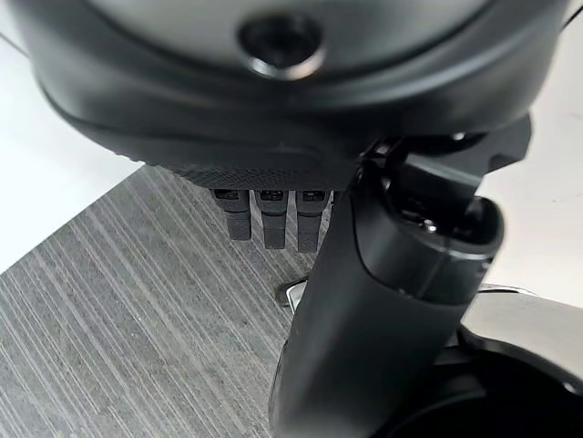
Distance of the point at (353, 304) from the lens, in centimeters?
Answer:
6.5
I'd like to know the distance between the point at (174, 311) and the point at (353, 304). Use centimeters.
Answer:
63.3
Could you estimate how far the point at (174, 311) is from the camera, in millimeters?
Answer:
602
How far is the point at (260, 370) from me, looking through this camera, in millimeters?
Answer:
593
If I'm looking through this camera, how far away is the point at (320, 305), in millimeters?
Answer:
73
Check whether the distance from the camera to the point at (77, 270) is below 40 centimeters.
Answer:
no
